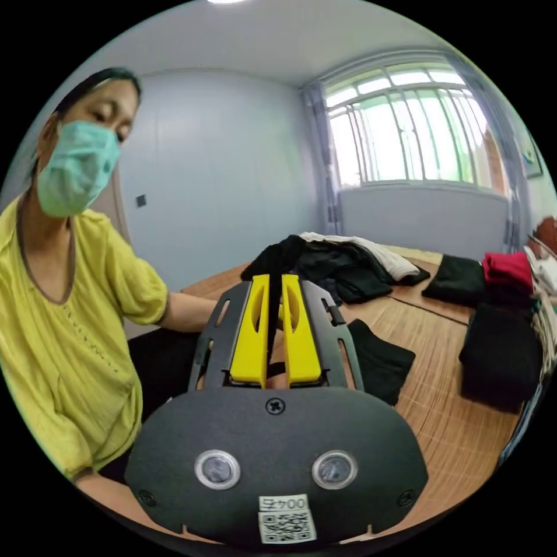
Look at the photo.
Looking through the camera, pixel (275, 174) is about 189.7 centimetres away.
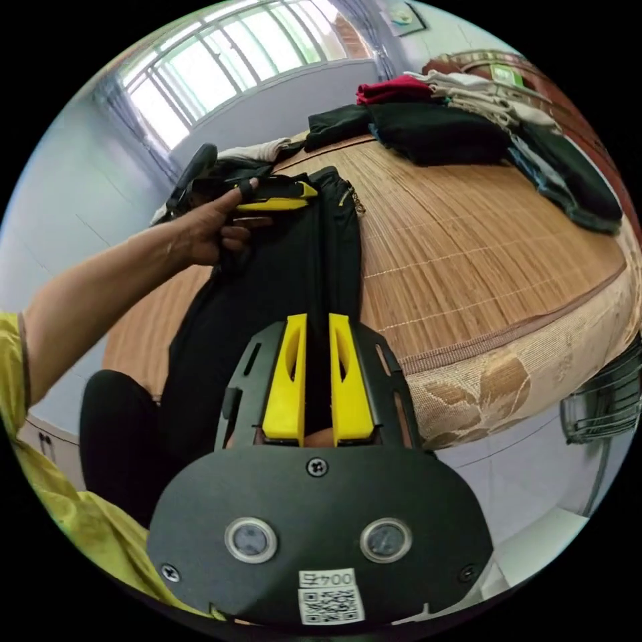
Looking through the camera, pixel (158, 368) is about 29.6 centimetres away.
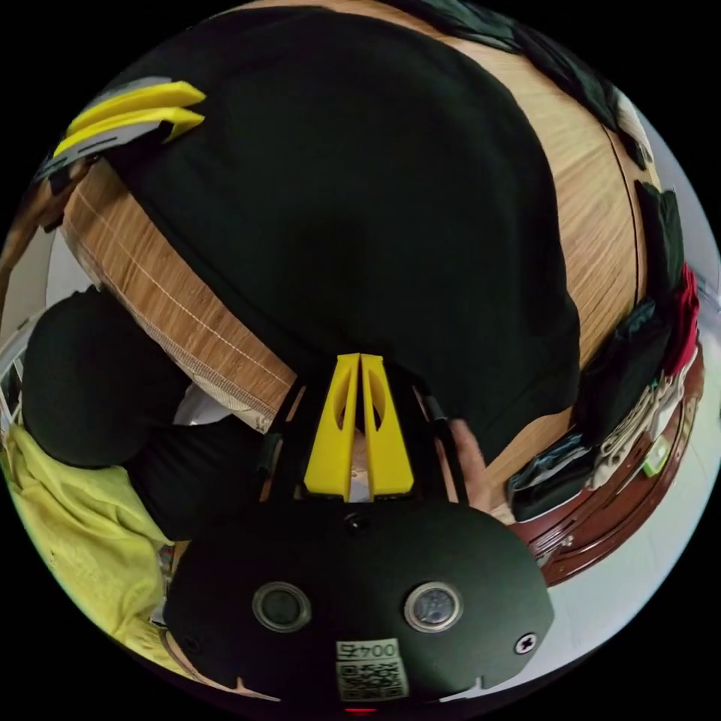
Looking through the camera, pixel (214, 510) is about 27.5 centimetres away.
